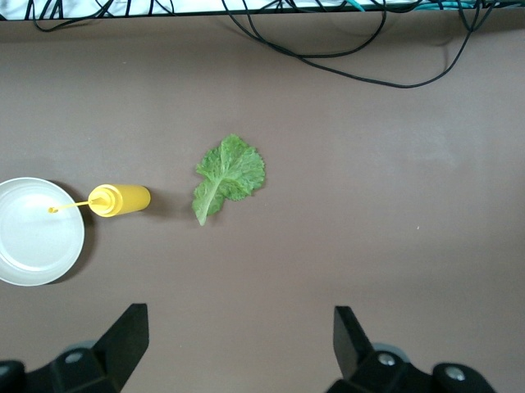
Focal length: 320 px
Say whether the arm needs to shift left or right to align with the leaf. left
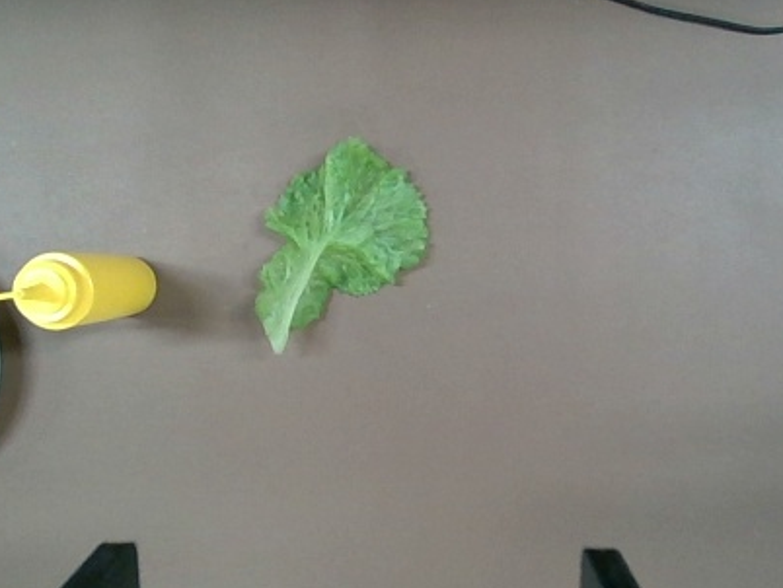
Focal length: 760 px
Say whether the arm needs to shift left or right to align with the green lettuce leaf. left
